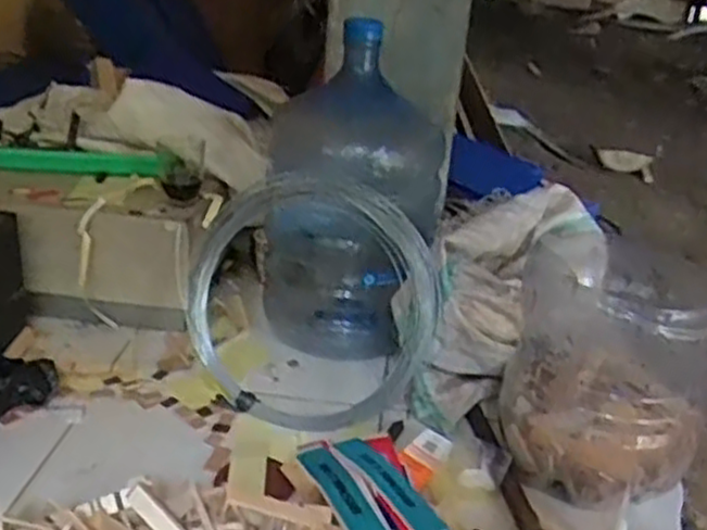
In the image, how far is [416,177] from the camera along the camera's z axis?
1.059 m

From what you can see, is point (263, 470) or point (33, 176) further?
point (33, 176)

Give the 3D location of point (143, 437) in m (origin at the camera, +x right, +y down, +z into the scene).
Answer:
(-0.261, 0.215, 1.002)

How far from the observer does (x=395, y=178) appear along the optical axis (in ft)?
3.441

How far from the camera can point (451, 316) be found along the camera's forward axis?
1.020 meters

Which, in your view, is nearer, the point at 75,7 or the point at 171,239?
the point at 171,239

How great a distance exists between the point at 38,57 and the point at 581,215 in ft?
3.290

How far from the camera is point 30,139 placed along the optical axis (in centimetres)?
123.7

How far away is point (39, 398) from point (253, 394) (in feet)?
0.884

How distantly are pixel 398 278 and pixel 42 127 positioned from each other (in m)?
0.617

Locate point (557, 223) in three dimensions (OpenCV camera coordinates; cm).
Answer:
(36.5, -7.5, 141.2)

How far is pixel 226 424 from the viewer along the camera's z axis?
1042mm

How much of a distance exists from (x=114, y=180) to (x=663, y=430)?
2.744 feet

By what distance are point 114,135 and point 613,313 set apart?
0.785 m

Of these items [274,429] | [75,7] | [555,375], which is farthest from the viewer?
[75,7]

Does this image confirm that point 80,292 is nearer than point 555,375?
No

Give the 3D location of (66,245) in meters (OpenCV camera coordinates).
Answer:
(-0.404, -0.027, 1.137)

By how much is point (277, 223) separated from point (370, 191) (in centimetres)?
16.9

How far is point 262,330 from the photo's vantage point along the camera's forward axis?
48.52 inches

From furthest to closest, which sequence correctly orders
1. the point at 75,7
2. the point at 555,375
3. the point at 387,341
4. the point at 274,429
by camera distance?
the point at 75,7
the point at 387,341
the point at 274,429
the point at 555,375

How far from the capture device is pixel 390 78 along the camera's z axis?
1168 millimetres

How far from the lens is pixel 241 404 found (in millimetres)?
1069

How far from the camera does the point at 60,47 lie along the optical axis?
1.436 meters
